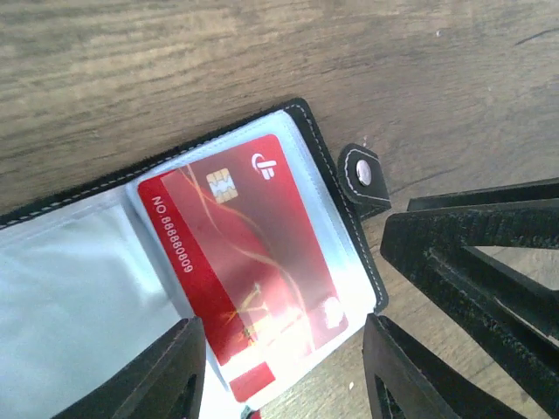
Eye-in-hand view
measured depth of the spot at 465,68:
0.193 meters
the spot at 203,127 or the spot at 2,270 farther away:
The spot at 203,127
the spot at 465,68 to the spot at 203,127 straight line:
0.156 meters
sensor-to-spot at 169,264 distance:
0.119 meters
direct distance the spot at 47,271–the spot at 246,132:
0.082 meters
